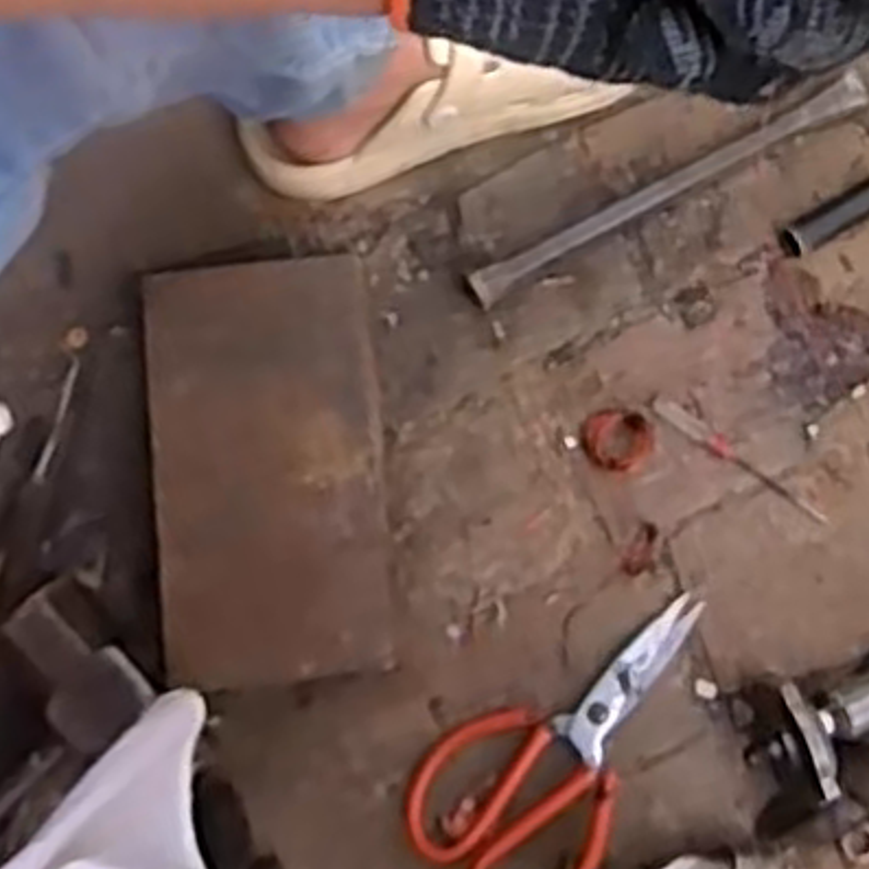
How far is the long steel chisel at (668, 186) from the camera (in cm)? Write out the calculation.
Edges: (471, 297), (866, 84)
Actual size: about 27.1 cm
Size in pixels = sqrt((866 - 471)^2 + (297 - 84)^2) = 449 px
Focal length: about 1360 px
Distance from the camera = focal length * actual size / size in pixels = 1360 * 27.1 / 449 = 82.1 cm
